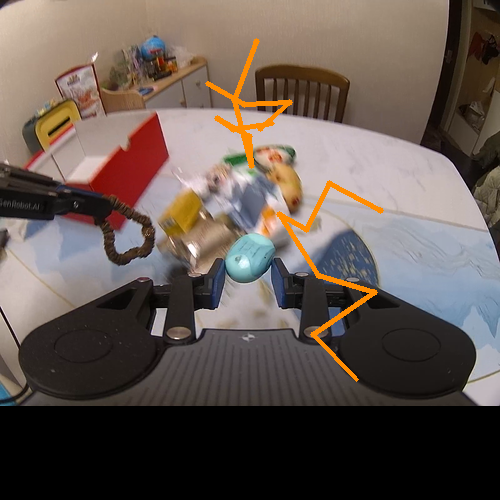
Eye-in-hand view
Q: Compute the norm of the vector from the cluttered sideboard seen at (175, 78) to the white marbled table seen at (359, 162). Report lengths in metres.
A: They're about 0.839 m apart.
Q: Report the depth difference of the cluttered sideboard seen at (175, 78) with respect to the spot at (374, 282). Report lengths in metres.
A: It's 0.606 m deeper.
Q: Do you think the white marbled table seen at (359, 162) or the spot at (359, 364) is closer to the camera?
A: The spot at (359, 364) is nearer.
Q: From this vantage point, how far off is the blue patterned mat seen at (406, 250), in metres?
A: Looks like 0.290 m.
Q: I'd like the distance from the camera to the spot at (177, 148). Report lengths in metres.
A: It's about 0.491 m away.
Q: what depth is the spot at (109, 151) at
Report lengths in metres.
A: Roughly 0.481 m.
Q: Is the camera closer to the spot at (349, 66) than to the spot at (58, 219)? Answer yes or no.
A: no
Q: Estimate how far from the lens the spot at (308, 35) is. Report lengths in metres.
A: The depth is 0.870 m.
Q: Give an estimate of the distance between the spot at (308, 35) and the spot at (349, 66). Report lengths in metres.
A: Straight line: 0.253 m.
